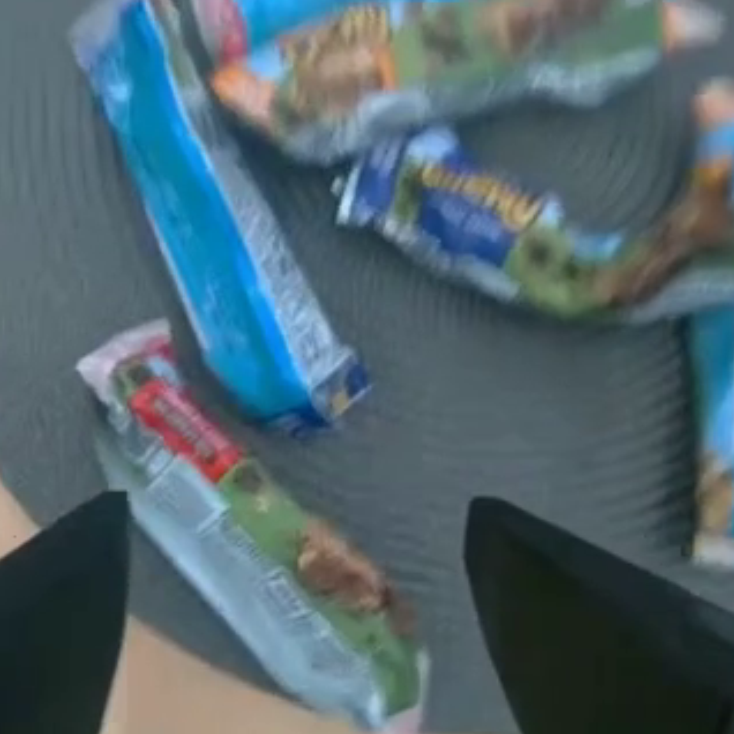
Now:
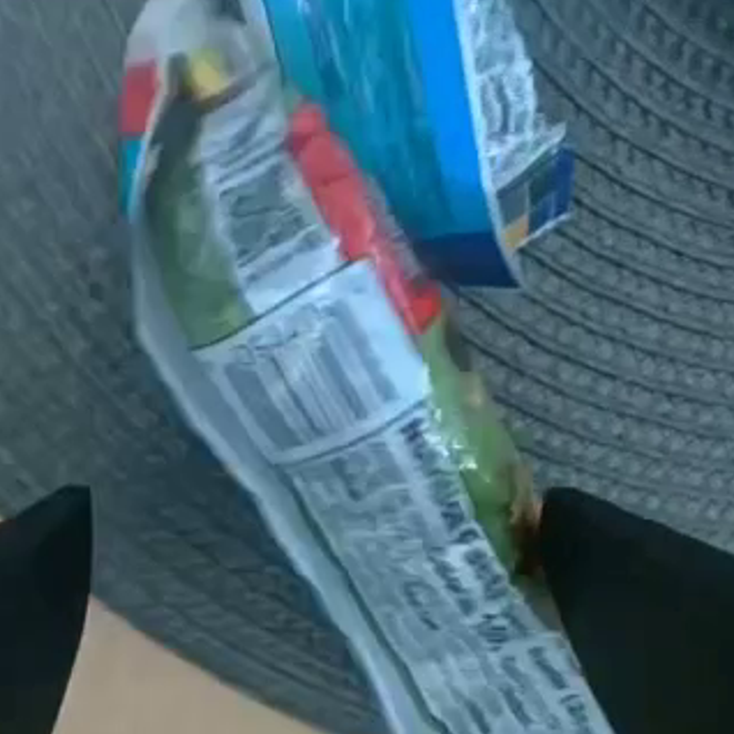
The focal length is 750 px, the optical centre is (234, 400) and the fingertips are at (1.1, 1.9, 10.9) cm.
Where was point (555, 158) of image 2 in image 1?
[350, 364]
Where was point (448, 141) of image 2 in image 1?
[284, 366]
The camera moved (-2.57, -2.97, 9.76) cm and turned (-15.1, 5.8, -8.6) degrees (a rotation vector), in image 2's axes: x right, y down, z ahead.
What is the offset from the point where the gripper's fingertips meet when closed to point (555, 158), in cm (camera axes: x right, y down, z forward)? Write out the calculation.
Match in image 1: (350, 364)
Lens distortion: small
Without the rotation = (350, 364) rotated by (15.1, -5.8, 8.6) degrees = (296, 174)
Parallax in x = 296 - 555 = -259 px
Pixels from centre = 296 - 234 = 62 px
Depth = (focal length * move right - pixels from centre * move ahead) / parallax = (750 * (-2.57) - 62 * 9.76) / (-259) = (-1927.5 - 605.12) / (-259) = -2532.62 / (-259) = 9.8 cm
Right of the camera = (x - centre x) * depth / focal length = (555 - 234) * 9.8 / 750 = 4.2 cm
Down from the camera = (y - centre y) * depth / focal length = (158 - 400) * 9.8 / 750 = -3.2 cm
From the fingertips = (right, down, depth) - fingertips = (4.2, -3.2, 9.8) - (1.1, 1.9, 10.9) = (3.1, -5.1, -1.1) cm
Between the fingers? no
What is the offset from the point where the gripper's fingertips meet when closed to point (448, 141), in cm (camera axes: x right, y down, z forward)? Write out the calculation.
Match in image 1: (284, 366)
Lens distortion: small
Without the rotation = (284, 366) rotated by (15.1, -5.8, 8.6) degrees = (228, 164)
Parallax in x = 228 - 448 = -220 px
Pixels from centre = 228 - 234 = -6 px
Depth = (focal length * move right - pixels from centre * move ahead) / parallax = (750 * (-2.57) - (-6) * 9.76) / (-220) = (-1927.5 - (-58.56)) / (-220) = -1868.94 / (-220) = 8.5 cm
Right of the camera = (x - centre x) * depth / focal length = (448 - 234) * 8.5 / 750 = 2.4 cm
Down from the camera = (y - centre y) * depth / focal length = (141 - 400) * 8.5 / 750 = -2.9 cm
From the fingertips = (right, down, depth) - fingertips = (2.4, -2.9, 8.5) - (1.1, 1.9, 10.9) = (1.3, -4.8, -2.4) cm
Between the fingers? no
